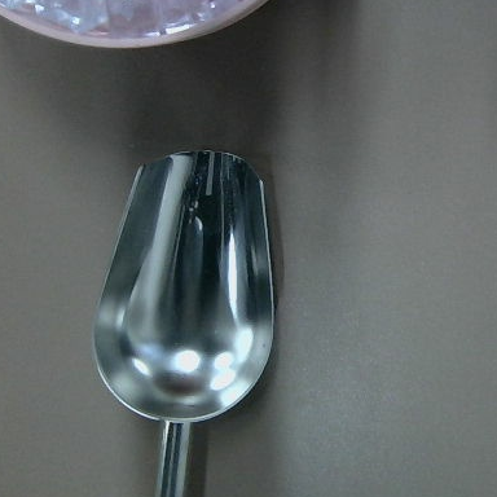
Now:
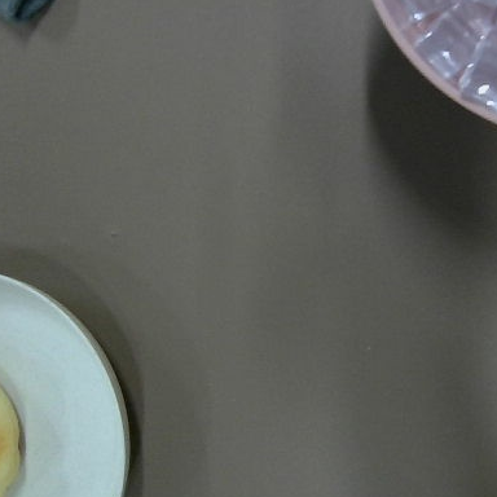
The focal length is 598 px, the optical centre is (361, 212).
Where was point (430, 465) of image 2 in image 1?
[45, 344]
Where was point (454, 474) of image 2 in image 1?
[68, 352]
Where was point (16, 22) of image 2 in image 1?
out of view
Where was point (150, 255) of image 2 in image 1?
out of view
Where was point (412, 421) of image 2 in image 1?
[28, 305]
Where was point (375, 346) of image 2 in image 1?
out of view
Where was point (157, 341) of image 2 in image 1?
out of view
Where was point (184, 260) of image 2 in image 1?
out of view
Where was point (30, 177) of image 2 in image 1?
out of view
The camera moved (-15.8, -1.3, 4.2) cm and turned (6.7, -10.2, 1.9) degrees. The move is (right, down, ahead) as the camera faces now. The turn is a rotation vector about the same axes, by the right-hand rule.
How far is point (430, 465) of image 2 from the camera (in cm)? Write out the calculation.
In image 1: (45, 344)
Lens distortion: small
Without the rotation = (45, 344) rotated by (-6.7, 10.2, -1.9) degrees = (168, 415)
Parallax in x = 168 - 430 = -262 px
Pixels from centre = 168 - 361 = -193 px
Depth = (focal length * move right - pixels from centre * move ahead) / parallax = (598 * (-15.8) - (-193) * 4.2) / (-262) = (-9448.4 - (-810.6)) / (-262) = -8637.8 / (-262) = 33.0 cm
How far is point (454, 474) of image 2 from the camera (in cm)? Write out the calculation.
In image 1: (68, 352)
Lens distortion: small
Without the rotation = (68, 352) rotated by (-6.7, 10.2, -1.9) degrees = (189, 424)
Parallax in x = 189 - 454 = -265 px
Pixels from centre = 189 - 361 = -172 px
Depth = (focal length * move right - pixels from centre * move ahead) / parallax = (598 * (-15.8) - (-172) * 4.2) / (-265) = (-9448.4 - (-722.4)) / (-265) = -8726 / (-265) = 32.9 cm
